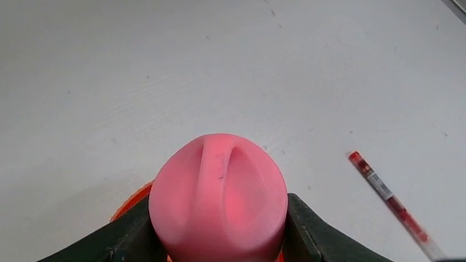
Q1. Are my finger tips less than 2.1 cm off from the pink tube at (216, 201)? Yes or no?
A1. No

